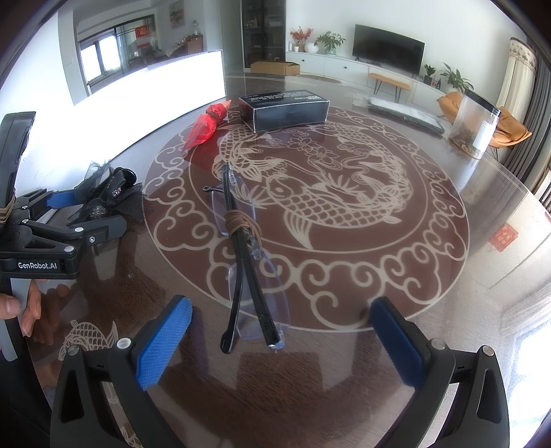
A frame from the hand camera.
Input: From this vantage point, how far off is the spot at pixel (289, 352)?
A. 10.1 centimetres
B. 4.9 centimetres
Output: A
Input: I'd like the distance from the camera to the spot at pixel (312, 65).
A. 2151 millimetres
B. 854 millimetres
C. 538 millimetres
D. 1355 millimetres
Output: A
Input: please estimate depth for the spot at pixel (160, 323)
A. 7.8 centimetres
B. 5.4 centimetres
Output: A
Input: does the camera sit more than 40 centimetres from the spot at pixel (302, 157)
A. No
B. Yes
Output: A
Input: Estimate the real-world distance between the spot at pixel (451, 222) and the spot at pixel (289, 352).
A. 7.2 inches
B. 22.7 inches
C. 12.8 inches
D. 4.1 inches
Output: A
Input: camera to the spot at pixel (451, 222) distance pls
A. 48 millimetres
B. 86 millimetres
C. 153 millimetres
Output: C
